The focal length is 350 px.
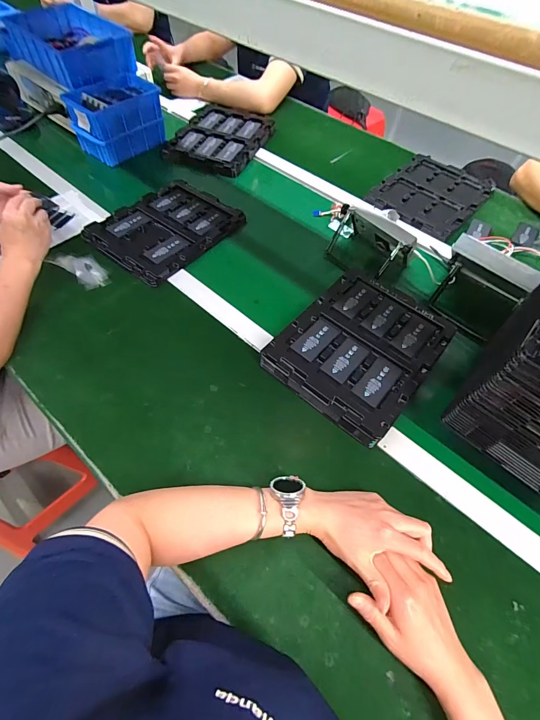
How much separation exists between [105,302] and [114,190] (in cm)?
52.7

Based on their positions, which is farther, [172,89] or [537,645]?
[172,89]

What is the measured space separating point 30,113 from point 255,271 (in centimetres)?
86.1

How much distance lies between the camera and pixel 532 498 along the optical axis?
491mm

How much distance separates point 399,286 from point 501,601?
0.526 meters

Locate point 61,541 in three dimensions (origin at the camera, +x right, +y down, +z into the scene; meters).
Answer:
(-0.166, 0.145, 0.280)

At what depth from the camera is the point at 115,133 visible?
835 millimetres

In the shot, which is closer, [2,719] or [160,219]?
[2,719]

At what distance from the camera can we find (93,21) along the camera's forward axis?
95.4 centimetres

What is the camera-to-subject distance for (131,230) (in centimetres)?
72.8

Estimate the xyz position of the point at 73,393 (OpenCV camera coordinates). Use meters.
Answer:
(-0.298, 0.050, 0.531)

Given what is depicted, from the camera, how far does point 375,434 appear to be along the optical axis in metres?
0.484

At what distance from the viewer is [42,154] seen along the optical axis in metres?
1.021

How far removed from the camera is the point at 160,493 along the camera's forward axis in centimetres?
40.1

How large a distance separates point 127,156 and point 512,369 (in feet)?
3.162

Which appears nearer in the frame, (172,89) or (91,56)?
(91,56)

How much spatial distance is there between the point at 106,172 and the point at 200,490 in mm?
886

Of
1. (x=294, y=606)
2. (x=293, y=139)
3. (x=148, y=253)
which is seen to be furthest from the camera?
(x=293, y=139)

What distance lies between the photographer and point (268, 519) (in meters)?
0.411

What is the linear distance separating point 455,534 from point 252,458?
279 mm

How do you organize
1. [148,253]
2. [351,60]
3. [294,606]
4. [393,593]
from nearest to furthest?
[351,60]
[393,593]
[294,606]
[148,253]

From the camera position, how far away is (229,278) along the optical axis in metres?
0.686

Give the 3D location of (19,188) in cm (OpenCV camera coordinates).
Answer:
(-48.6, -33.3, 67.9)
